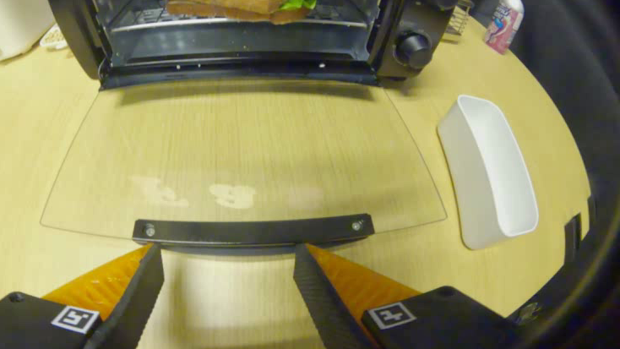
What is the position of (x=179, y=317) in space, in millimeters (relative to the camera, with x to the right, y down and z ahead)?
(-70, 104, 134)

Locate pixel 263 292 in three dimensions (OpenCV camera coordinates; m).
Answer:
(-0.023, 0.084, 0.155)

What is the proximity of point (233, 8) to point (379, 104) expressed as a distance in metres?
0.175

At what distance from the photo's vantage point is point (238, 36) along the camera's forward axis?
0.735ft

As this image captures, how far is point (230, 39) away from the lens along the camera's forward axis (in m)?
0.223

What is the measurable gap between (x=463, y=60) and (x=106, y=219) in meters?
0.529

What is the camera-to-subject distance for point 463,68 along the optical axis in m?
0.360

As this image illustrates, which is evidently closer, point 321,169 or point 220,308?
point 220,308

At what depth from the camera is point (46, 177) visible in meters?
0.155

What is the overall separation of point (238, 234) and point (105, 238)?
0.098 metres

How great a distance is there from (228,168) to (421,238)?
6.35 inches

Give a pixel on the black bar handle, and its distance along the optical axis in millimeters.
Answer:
[252, 229], 161 millimeters

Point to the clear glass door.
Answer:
(245, 159)

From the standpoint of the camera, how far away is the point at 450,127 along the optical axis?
0.237 m

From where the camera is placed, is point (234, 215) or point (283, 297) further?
point (234, 215)

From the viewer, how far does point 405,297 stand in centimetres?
9.7

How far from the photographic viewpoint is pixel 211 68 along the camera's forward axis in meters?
0.215

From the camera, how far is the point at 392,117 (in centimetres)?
26.4
